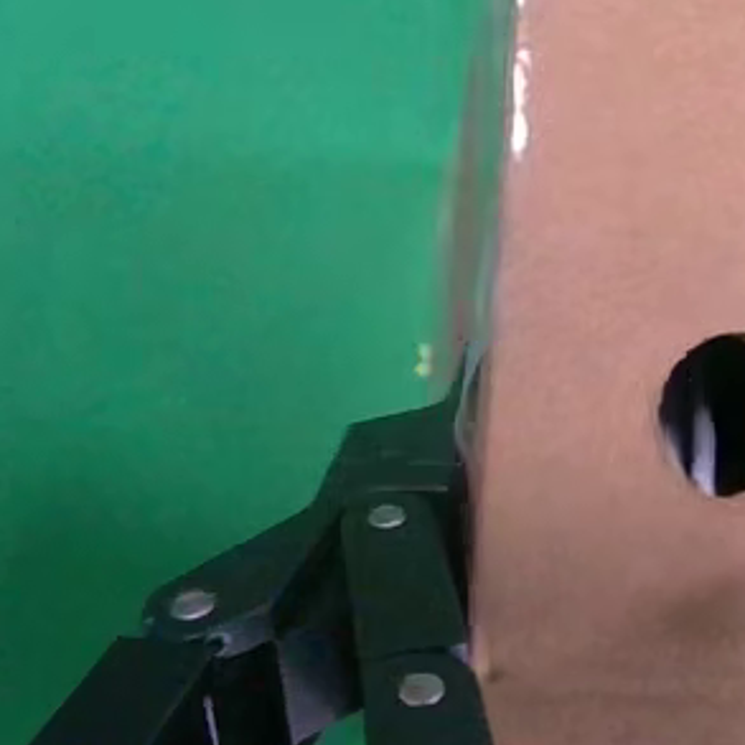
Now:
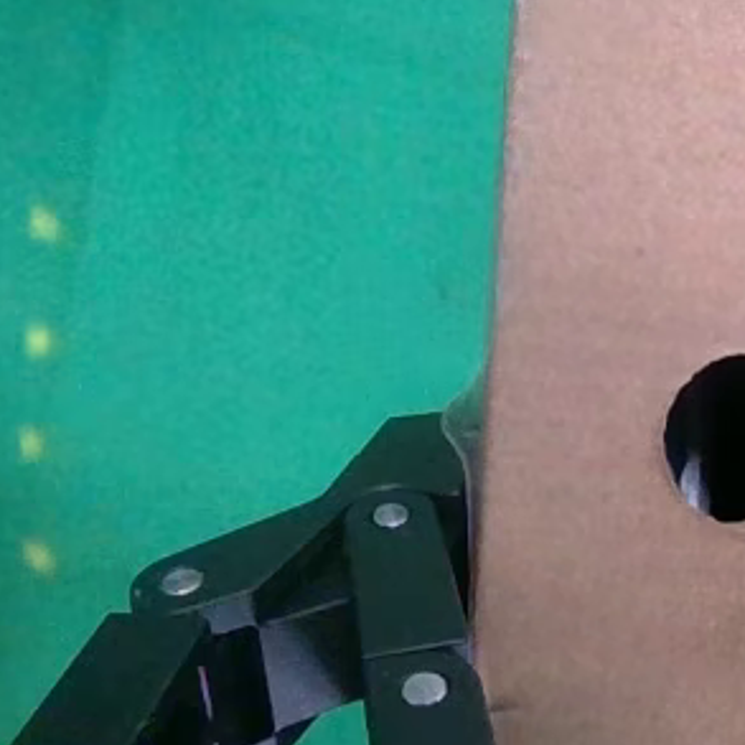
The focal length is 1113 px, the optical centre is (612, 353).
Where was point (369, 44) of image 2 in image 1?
out of view
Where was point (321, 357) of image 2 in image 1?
out of view
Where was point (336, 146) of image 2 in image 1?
out of view
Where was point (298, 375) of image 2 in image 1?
out of view
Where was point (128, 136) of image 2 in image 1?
out of view
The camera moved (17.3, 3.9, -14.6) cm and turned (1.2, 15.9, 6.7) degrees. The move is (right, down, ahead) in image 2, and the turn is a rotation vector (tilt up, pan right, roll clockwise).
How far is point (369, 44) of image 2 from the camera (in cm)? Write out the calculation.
In image 1: out of view, so can't triangulate
Depth ≈ 61.0 cm
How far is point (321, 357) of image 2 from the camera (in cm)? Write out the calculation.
In image 1: out of view, so can't triangulate
Depth ≈ 57.1 cm
